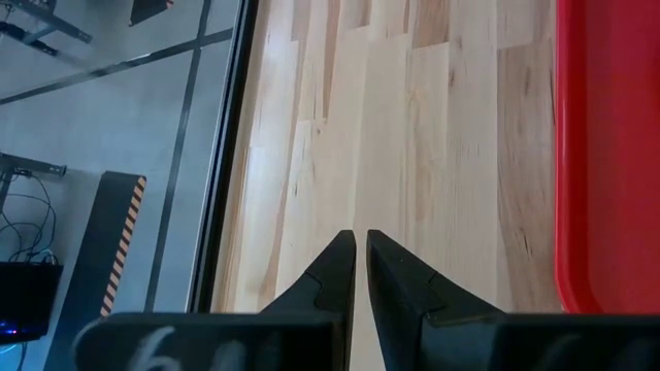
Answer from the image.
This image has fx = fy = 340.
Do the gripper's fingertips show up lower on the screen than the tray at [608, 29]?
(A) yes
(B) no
A
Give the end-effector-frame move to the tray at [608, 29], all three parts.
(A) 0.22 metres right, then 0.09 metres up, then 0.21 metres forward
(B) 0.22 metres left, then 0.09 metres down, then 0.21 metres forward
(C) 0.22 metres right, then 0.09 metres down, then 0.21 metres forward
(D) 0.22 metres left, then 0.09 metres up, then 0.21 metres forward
A
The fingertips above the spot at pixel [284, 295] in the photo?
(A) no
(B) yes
B
